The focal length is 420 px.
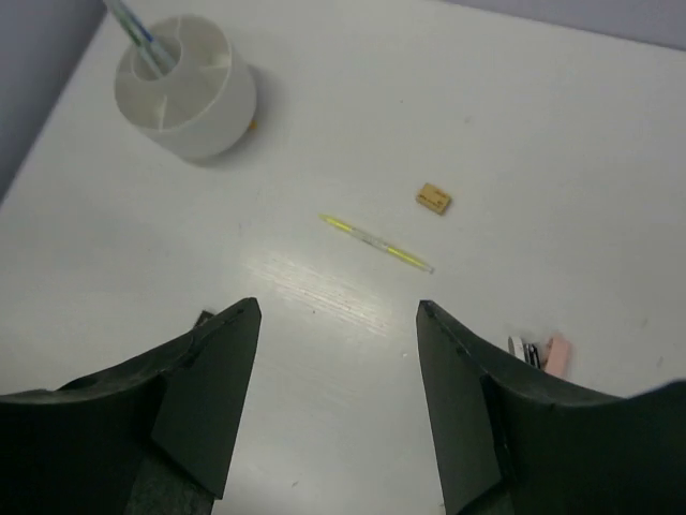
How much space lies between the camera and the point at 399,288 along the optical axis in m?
0.457

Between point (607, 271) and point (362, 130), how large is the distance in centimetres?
30.8

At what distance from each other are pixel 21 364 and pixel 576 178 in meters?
0.704

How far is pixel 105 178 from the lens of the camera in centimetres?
57.3

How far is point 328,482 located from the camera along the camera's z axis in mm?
428

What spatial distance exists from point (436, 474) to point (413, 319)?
15.3 cm

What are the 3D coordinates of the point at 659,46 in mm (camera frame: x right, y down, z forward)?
(338, -228, 457)

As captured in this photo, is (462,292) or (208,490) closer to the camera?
(208,490)

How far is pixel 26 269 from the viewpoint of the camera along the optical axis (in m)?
0.566

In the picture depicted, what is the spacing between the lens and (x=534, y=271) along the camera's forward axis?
43.2 centimetres

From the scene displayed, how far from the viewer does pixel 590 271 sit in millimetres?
421

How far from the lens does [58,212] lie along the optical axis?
57.6 cm

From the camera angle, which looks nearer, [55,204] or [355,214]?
[355,214]

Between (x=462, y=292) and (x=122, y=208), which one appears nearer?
(x=462, y=292)

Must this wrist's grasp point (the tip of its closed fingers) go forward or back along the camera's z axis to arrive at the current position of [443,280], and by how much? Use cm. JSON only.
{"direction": "forward", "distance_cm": 30.0}

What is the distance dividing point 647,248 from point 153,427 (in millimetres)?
476

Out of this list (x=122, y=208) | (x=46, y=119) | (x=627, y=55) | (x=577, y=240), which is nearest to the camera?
(x=577, y=240)

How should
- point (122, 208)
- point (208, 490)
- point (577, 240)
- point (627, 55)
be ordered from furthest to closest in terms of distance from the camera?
point (122, 208) → point (627, 55) → point (577, 240) → point (208, 490)

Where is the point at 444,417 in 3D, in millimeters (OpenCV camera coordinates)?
(23, 41, 104)

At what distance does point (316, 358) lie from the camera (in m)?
0.459

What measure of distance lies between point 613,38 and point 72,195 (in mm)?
711

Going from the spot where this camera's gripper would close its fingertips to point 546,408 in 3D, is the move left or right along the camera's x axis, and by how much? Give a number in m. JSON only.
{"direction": "right", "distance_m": 0.029}

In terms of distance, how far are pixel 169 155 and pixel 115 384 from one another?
0.550m

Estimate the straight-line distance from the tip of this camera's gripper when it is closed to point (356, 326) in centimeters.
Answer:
31.4

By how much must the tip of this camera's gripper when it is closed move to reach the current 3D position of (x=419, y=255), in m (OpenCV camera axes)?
(0.079, -0.018, 0.311)

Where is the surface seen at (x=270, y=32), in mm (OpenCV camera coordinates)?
(-111, -302, 570)

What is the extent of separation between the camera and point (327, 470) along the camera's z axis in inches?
16.98
